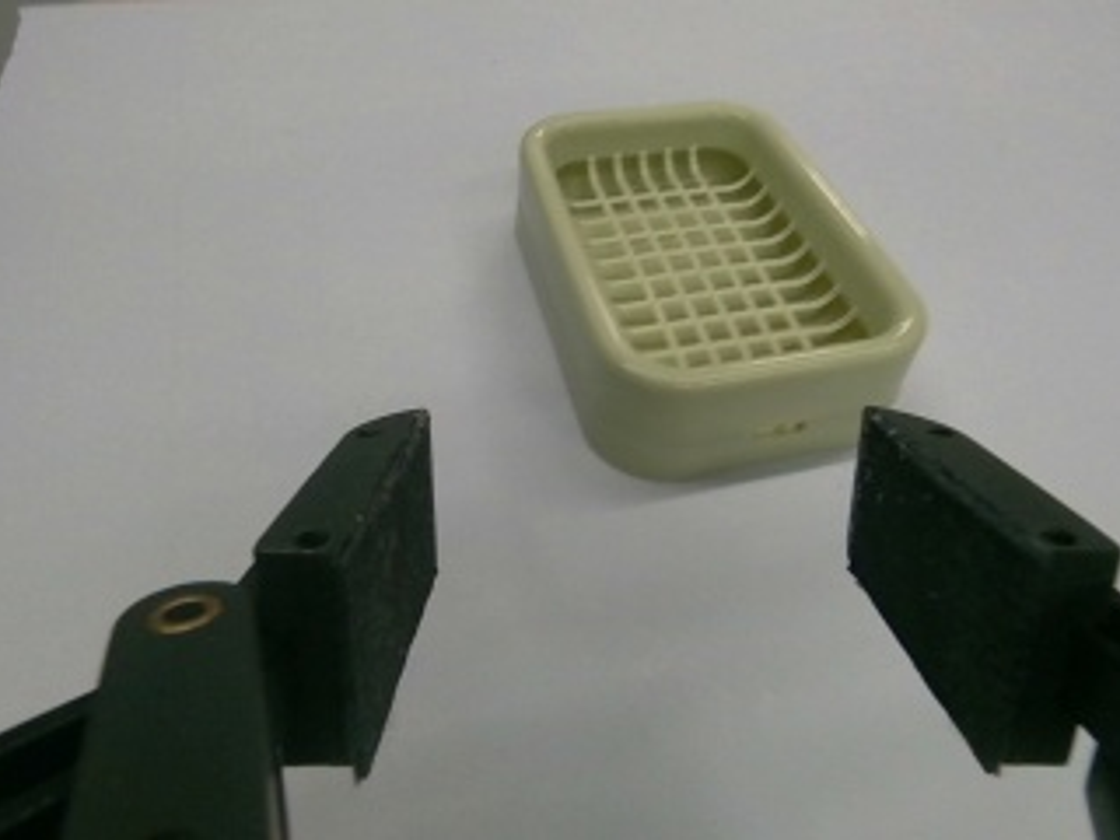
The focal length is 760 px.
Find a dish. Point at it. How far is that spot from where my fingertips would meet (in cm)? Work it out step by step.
Where the fingertips would meet: pixel (628, 470), depth ~ 11.4 cm
Dish: pixel (715, 292), depth ~ 21.5 cm
Ahead = object depth - fingertip depth = 21.5 - 11.4 = 10.1 cm
Right of the fingertips ~ 3.3 cm
Down from the fingertips ~ -4.4 cm
Distance = sqrt(ahead**2 + right**2 + down**2) = sqrt(10.1**2 + 3.3**2 + (-4.4)**2) = 11.5 cm
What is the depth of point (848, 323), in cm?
20.5
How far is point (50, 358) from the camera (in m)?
0.217
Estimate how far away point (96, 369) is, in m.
0.214
